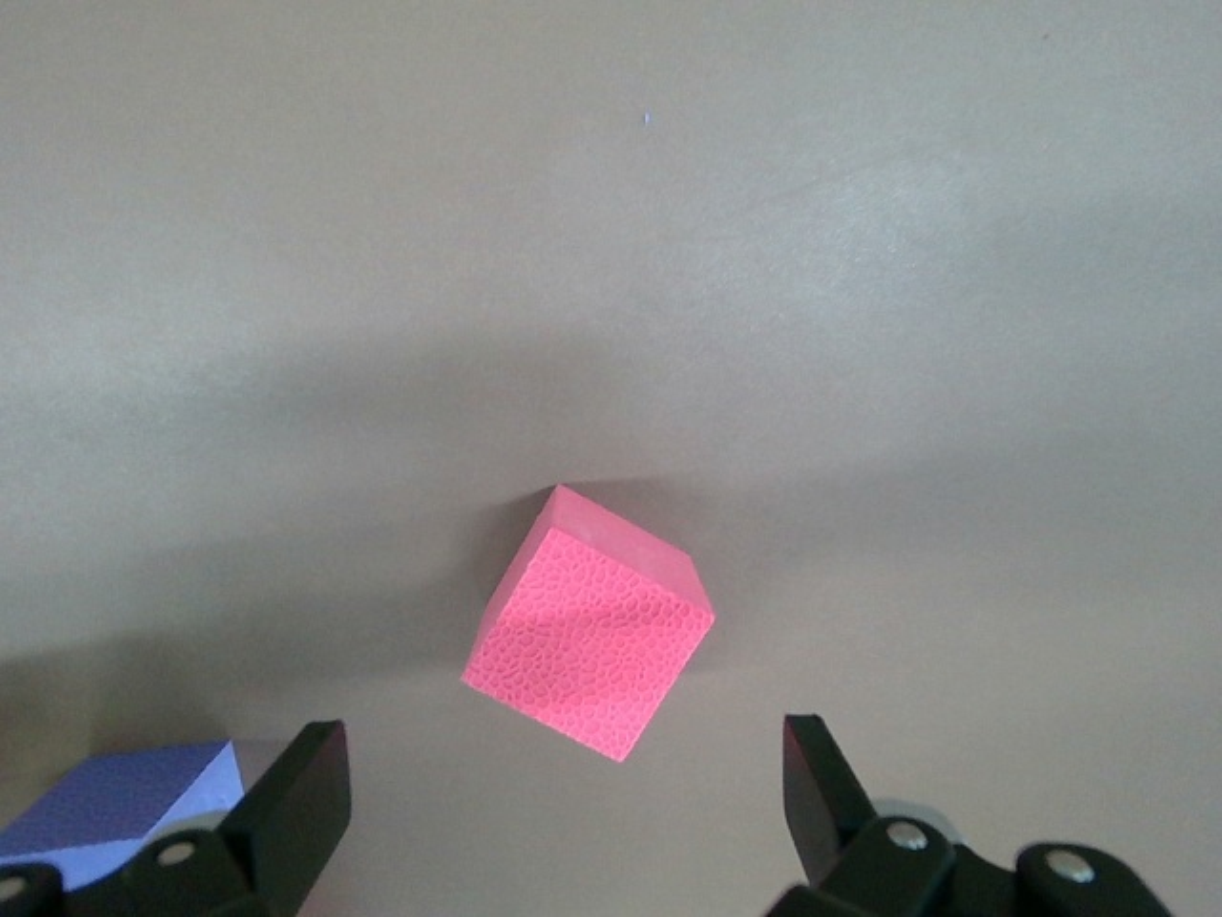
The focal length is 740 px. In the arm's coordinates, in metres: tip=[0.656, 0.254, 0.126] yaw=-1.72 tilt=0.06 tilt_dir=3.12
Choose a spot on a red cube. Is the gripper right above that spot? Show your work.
Red cube: at (589, 646)
Going straight down, the gripper lands at: (577, 614)
Gap right in the image ≈ 0.003 m
Gap up in the image ≈ -0.011 m
Image right, in the arm's axes = (cos(yaw), sin(yaw)) = (cos(-1.72), sin(-1.72)) = (-0.149, -0.989)
Image up, in the arm's axes = (-sin(yaw), cos(yaw)) = (0.989, -0.149)
Move = gap right × image right + gap up × image up = 0.003 × (-0.149, -0.989) + (-0.011) × (0.989, -0.149) = (-0.011, -0.001) m
Goal = tip + move = (0.656, 0.254) + (-0.011, -0.001) = (0.645, 0.253) m
Distance to move = √((-0.011)² + (-0.001)²) = 0.011 m
Lined up (within 0.02 m)? 0.011 < 0.02, so yes
